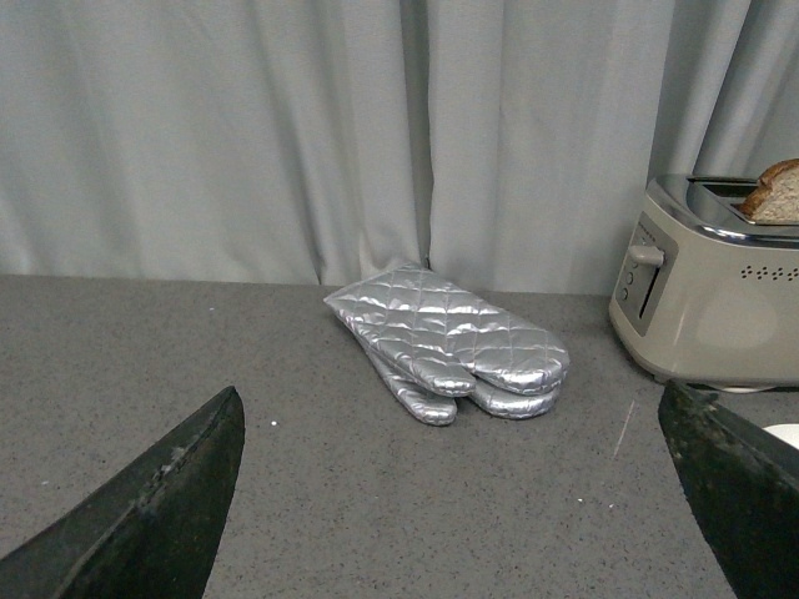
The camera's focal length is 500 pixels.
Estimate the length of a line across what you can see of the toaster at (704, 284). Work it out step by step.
True size ≈ 22.3 cm
Opposite edges: (704, 177), (704, 383)
Size in the image = 383 - 177 = 206 px
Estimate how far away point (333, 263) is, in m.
0.692
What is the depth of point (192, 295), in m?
0.671
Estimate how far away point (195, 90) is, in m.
0.565
